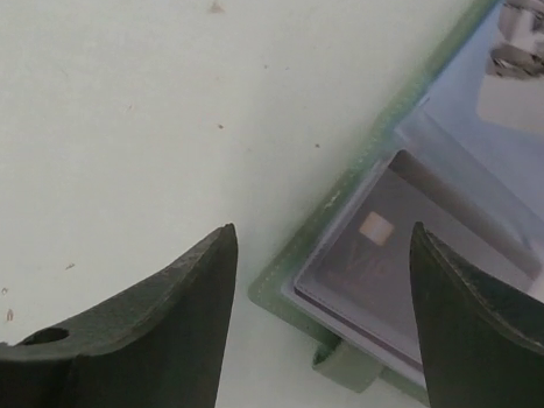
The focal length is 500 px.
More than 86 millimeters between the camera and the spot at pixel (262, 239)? yes
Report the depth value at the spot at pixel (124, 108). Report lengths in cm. 15.8 centimeters
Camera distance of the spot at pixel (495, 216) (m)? 0.186 meters
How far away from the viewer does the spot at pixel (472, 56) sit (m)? 0.165 meters
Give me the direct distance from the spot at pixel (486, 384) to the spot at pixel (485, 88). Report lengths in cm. 7.3 centimeters
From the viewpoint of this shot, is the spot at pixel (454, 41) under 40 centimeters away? yes
